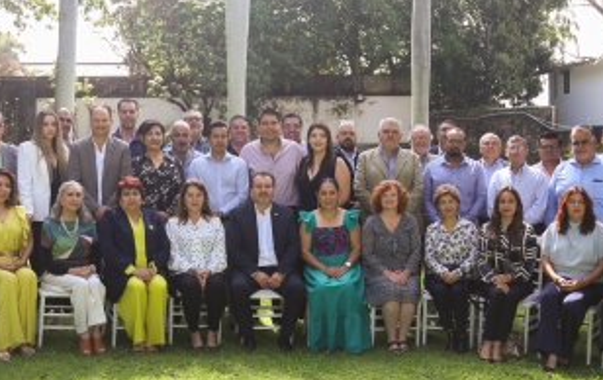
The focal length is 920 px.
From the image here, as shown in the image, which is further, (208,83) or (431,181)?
(208,83)

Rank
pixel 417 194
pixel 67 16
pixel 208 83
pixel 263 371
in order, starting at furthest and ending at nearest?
pixel 208 83 → pixel 67 16 → pixel 417 194 → pixel 263 371

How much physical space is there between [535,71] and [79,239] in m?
21.5

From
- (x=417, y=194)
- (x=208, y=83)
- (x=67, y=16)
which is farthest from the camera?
(x=208, y=83)

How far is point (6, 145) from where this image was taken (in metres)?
8.15

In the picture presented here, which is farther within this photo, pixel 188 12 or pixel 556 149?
pixel 188 12

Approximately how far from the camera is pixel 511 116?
2501 centimetres

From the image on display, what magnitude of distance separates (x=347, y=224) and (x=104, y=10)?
19610mm

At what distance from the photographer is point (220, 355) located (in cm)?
730

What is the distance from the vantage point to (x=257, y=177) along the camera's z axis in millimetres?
7785

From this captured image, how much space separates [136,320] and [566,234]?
3.46m

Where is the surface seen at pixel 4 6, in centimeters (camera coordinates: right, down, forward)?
(-690, -427, 2149)

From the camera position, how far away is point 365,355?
7372 mm

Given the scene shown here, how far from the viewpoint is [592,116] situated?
31.2 meters

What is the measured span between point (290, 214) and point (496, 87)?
19232mm

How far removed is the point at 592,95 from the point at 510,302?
83.8ft

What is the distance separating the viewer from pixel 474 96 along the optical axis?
2619 centimetres

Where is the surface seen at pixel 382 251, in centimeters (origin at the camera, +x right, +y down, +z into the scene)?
(68, 51, 770)

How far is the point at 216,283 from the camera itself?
7509 millimetres

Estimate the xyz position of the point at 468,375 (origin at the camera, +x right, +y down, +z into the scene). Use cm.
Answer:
(121, 133, 670)

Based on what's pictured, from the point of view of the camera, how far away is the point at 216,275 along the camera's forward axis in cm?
755

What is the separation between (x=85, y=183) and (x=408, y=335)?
309cm

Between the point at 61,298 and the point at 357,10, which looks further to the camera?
the point at 357,10
